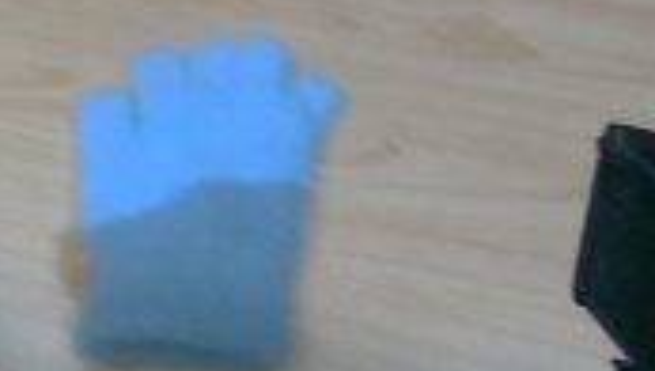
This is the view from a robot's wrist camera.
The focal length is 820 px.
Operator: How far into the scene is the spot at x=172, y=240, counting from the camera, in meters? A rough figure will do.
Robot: approximately 0.23 m
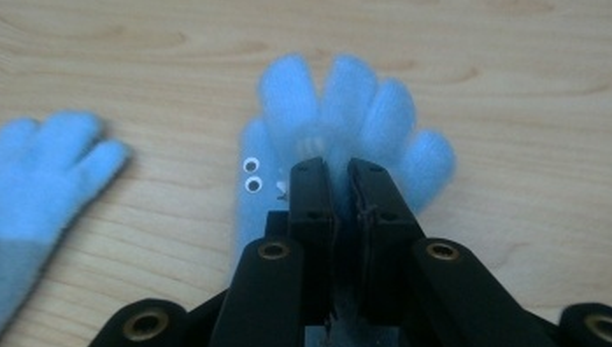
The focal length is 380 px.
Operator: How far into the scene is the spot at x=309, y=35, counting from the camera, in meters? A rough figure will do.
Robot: approximately 0.22 m
